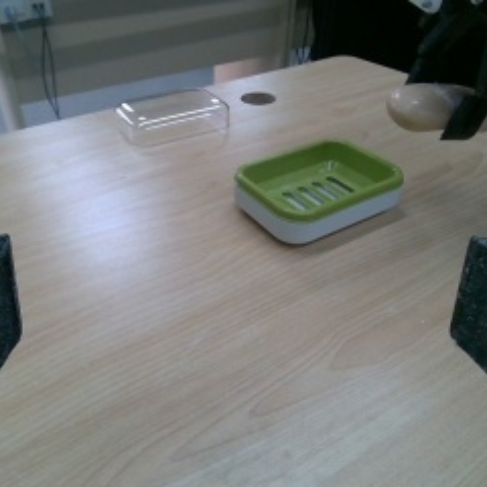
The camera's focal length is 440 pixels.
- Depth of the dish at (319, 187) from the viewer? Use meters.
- 0.40 m from the camera.
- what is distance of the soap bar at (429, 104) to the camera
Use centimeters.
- It's roughly 35 cm from the lens.
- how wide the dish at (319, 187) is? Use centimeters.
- Roughly 14 cm.
